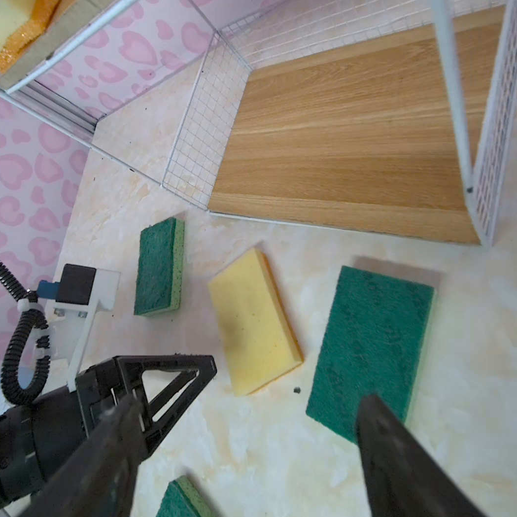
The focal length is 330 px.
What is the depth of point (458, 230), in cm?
23.7
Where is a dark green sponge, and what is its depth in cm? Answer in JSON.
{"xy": [185, 498], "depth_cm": 30.7}
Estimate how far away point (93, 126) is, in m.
0.838
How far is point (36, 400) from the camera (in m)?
0.247
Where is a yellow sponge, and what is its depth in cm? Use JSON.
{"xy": [260, 346], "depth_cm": 30.2}
